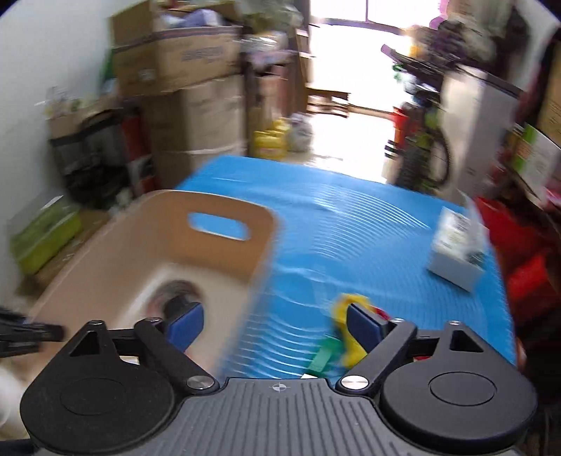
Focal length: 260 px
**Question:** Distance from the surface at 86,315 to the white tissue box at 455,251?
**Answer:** 50.4 cm.

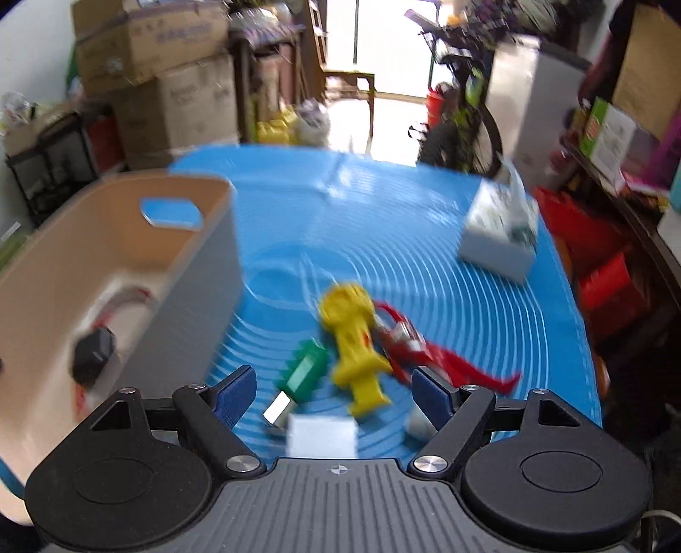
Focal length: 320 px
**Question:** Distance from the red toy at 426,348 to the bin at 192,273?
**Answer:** 18.2 cm.

